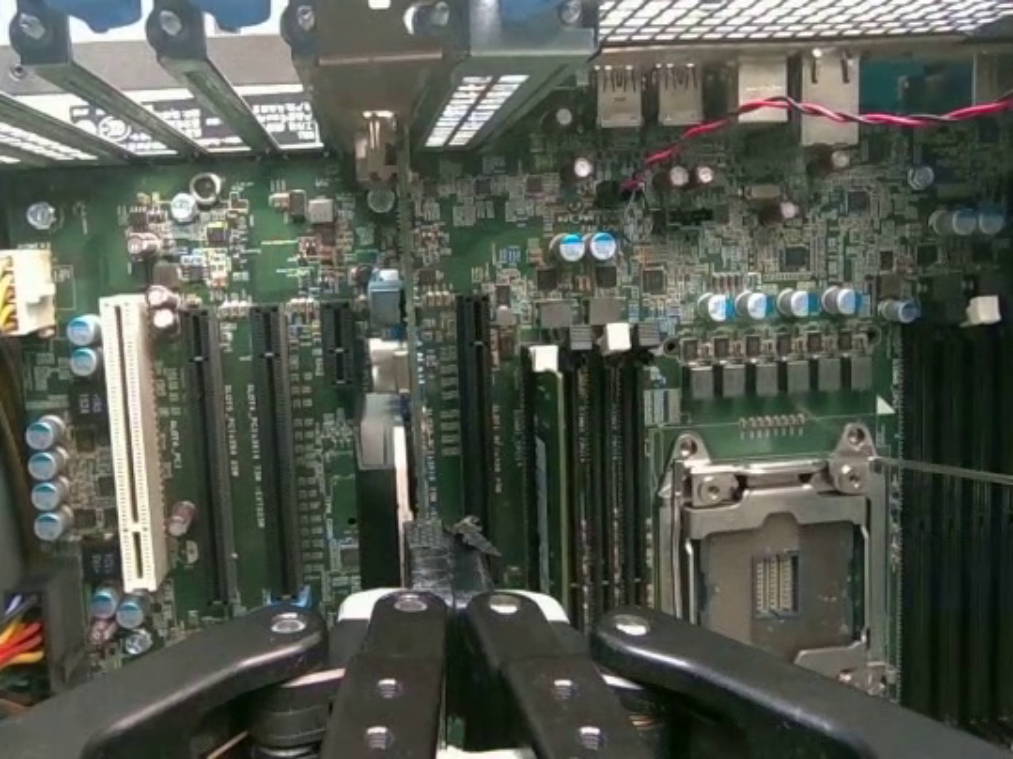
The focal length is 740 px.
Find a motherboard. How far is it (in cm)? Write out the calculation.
Pixel: (623, 372)
Edge pixels: (25, 363), (906, 389)
Span in the image = √((906 - 25)² + (389 - 363)²) = 881 px
Actual span ≈ 27.6 cm
Distance = focal length · actual span / span in the image = 740 · 27.6 / 881 = 23.2 cm
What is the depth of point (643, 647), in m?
0.10
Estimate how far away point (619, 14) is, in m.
0.17
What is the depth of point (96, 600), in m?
0.22
